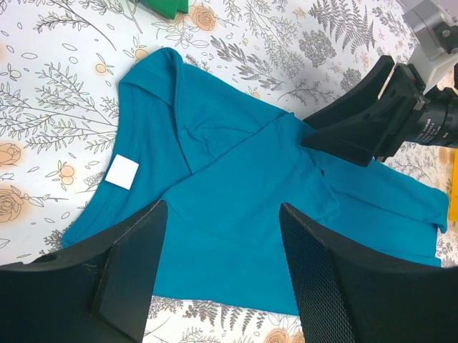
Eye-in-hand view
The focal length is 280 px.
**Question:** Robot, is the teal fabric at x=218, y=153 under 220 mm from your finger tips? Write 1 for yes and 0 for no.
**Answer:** 1

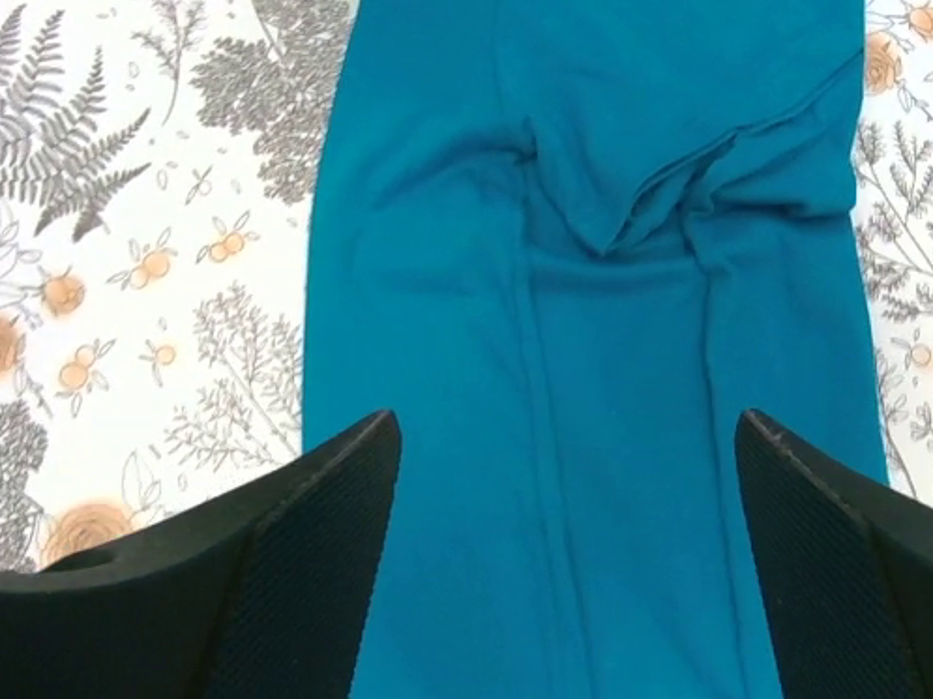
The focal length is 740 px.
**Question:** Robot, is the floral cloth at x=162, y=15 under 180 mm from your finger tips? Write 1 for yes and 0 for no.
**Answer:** 0

